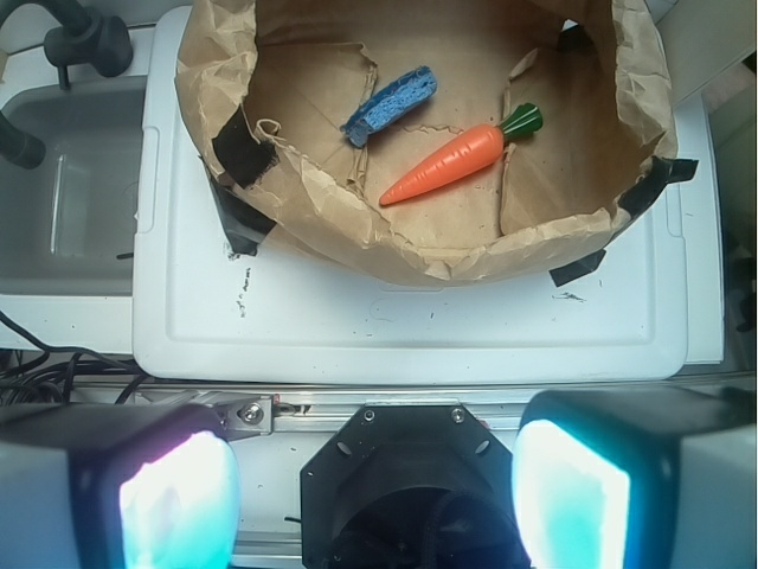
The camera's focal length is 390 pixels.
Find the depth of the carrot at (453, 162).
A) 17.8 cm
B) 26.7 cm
B)

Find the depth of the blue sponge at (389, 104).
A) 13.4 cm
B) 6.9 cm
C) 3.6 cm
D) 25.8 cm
D)

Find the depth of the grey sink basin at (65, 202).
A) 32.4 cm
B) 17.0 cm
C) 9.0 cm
A)

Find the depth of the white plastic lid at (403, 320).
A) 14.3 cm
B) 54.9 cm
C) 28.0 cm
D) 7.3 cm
C)

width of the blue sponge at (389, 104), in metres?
0.021 m

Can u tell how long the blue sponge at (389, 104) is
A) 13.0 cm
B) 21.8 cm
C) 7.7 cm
C)

